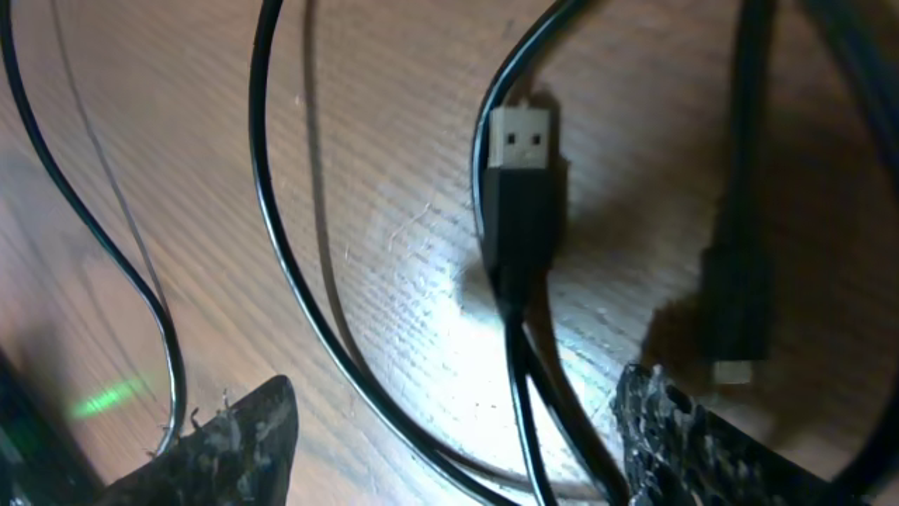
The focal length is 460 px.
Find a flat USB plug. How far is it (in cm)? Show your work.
Pixel: (523, 156)
Endpoints: (518, 309), (523, 107)
Size in pixels = sqrt((523 - 518)^2 + (309 - 107)^2) = 202 px
Actual size ≈ 4.6 cm
Distance from the camera = focal length * actual size / size in pixels = 460 * 4.6 / 202 = 10.5 cm
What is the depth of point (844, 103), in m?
0.075
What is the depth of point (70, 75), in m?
0.198
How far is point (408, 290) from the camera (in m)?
0.130
